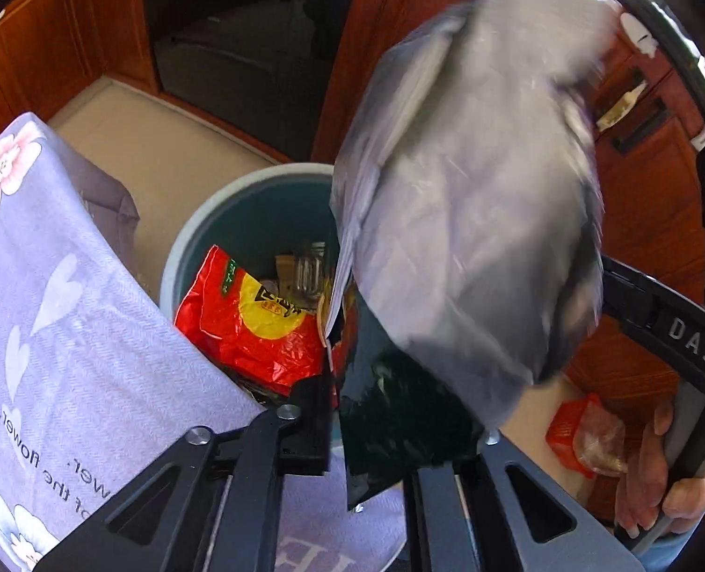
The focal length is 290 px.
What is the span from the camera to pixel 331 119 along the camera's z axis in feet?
1.50

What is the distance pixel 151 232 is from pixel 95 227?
22.58 inches

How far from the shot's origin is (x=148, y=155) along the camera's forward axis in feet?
2.06

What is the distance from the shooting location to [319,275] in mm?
280

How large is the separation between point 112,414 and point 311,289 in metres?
0.21

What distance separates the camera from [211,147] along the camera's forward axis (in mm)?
685

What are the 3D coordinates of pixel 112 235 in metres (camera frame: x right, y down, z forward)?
(-0.374, -0.080, 0.329)

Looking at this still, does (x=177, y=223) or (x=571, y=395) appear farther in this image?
(x=571, y=395)

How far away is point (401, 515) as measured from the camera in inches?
4.65

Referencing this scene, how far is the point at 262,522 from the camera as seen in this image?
0.04 meters

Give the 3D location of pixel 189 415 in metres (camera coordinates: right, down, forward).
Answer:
(-0.078, 0.063, 0.112)

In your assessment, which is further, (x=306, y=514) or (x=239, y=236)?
(x=239, y=236)

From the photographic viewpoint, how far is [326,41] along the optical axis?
0.32 m

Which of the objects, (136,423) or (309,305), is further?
(309,305)

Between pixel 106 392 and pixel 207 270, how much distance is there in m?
0.12

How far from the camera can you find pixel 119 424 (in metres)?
0.10

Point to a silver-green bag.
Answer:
[464, 215]

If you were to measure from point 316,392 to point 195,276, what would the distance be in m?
0.16
